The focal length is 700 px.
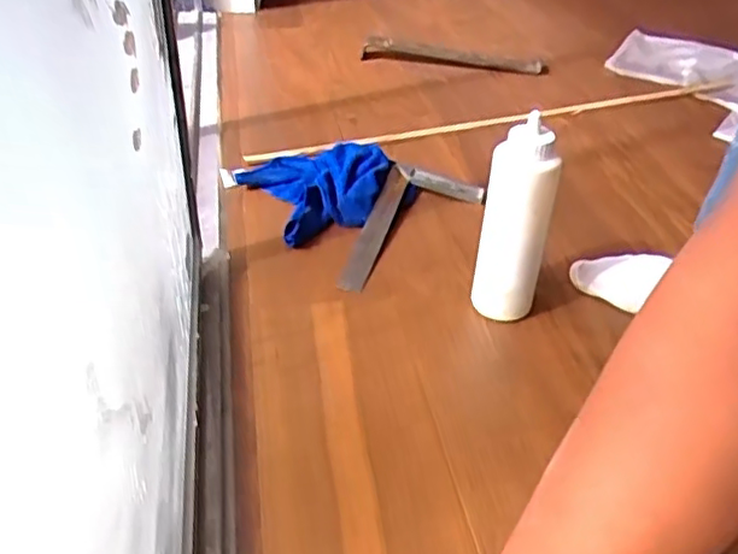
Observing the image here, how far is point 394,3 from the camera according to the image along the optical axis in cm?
145.0

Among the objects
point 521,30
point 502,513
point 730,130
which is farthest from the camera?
point 521,30

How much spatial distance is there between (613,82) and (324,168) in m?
0.651

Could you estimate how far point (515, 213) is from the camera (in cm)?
62.4

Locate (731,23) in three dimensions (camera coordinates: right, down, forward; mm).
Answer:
(828, -580, 1602)

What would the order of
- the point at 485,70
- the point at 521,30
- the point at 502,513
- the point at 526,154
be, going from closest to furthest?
1. the point at 502,513
2. the point at 526,154
3. the point at 485,70
4. the point at 521,30

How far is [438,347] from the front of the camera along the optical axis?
2.198 feet

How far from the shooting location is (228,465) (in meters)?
0.567

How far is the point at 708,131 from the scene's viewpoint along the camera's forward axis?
3.450 ft

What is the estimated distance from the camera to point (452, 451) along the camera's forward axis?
1.862ft

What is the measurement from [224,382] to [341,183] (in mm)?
310

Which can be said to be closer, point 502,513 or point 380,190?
point 502,513

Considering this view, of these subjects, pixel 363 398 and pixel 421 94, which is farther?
pixel 421 94

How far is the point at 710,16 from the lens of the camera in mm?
1604

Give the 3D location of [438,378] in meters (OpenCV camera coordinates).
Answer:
(0.063, 0.092, 0.636)

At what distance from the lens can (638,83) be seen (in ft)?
3.949

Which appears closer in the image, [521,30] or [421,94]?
[421,94]

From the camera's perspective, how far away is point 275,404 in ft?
1.981

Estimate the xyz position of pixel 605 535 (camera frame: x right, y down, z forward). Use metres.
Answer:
(0.104, 0.114, 0.308)

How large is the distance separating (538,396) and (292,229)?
1.080 ft

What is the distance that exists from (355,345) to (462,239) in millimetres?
219

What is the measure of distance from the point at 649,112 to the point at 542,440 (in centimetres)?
72.6

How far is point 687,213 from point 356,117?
0.473 m
